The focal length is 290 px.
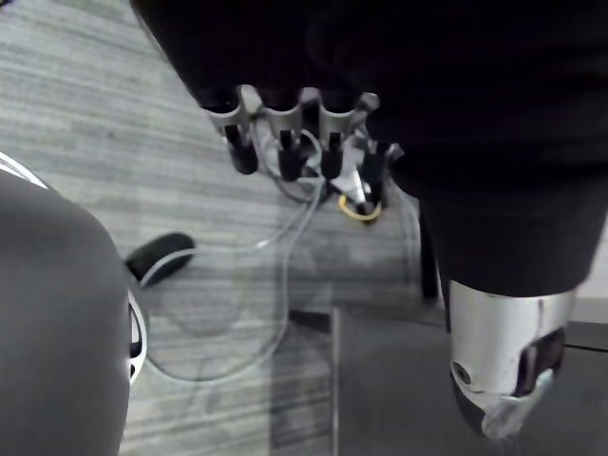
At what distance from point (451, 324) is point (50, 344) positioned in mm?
179

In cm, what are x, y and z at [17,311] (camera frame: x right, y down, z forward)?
(-13.3, 3.3, 12.6)

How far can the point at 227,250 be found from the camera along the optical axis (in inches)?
23.47

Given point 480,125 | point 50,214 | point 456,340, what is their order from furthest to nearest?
1. point 50,214
2. point 456,340
3. point 480,125

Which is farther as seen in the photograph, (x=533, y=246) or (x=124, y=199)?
(x=124, y=199)

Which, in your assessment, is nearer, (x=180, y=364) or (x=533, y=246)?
(x=533, y=246)

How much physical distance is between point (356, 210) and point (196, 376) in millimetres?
513

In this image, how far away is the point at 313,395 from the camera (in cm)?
63.8

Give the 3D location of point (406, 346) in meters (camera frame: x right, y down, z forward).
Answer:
(0.091, 0.107, 0.280)

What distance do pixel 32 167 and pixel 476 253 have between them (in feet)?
2.19

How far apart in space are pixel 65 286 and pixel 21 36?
2.086 ft

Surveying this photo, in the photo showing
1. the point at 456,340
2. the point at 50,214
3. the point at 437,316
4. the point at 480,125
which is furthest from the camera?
the point at 437,316

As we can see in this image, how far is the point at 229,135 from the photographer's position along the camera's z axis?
0.15m

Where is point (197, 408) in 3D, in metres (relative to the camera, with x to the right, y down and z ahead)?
(-0.217, 0.319, 0.530)

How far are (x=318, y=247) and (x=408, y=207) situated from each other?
337 millimetres

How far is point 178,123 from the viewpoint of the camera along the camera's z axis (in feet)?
1.93

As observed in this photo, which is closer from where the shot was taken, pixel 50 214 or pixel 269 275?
pixel 50 214

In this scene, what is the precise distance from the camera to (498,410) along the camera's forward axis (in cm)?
10.2

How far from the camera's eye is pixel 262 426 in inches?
22.81

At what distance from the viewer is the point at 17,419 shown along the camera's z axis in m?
0.11

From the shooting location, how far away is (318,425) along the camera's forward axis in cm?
63.3

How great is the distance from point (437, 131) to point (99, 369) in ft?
0.67

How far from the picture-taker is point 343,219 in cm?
74.2
